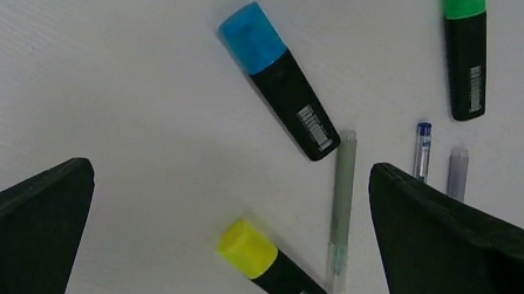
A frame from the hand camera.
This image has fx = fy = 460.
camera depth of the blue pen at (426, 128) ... 31 cm
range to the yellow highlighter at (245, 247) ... 28 cm
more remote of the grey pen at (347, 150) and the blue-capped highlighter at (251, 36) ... the grey pen
